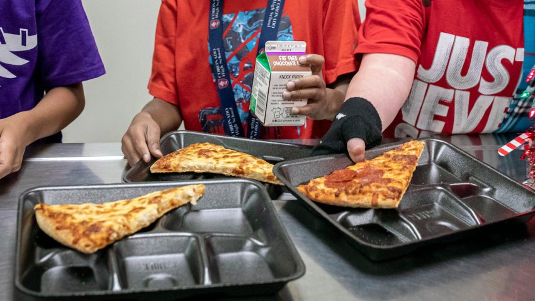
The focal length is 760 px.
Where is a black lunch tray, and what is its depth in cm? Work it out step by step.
Location: (226, 142)
Edges: (123, 174), (309, 146)
Size in pixels = sqrt((309 - 123)**2 + (174 - 146)**2) = 188 px
Real size ~ 24.8 cm
Depth = focal length * real size / size in pixels = 760 * 24.8 / 188 = 100.3 cm
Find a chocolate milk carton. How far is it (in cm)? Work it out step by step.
Location: (276, 82)
Edges: (271, 126), (284, 41)
Size in pixels = sqrt((284 - 271)**2 + (126 - 41)**2) = 86 px
Real size ~ 10.2 cm
Depth = focal length * real size / size in pixels = 760 * 10.2 / 86 = 90.1 cm
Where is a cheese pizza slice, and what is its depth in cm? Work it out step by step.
Location: (110, 217)
Edges: (45, 232), (203, 193)
Size in pixels = sqrt((203 - 45)**2 + (232 - 193)**2) = 163 px
Real size ~ 15.7 cm
Depth = focal length * real size / size in pixels = 760 * 15.7 / 163 = 73.2 cm
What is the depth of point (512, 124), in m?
1.111
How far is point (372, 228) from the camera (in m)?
0.786
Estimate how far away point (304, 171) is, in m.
0.867
